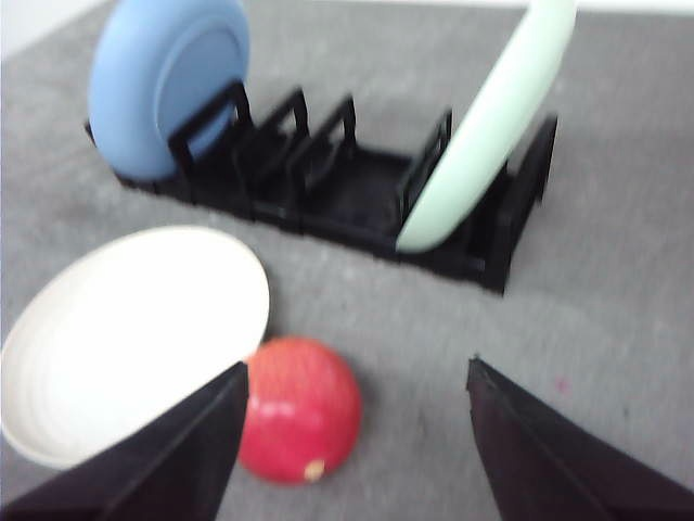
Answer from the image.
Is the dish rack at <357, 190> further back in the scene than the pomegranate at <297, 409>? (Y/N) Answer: Y.
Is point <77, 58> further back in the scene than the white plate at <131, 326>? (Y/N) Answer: Y.
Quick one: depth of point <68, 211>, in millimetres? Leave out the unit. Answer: 501
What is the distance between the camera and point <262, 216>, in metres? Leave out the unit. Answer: 0.437
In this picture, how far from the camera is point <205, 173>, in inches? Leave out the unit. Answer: 18.7
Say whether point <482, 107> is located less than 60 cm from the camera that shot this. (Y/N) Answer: Y.
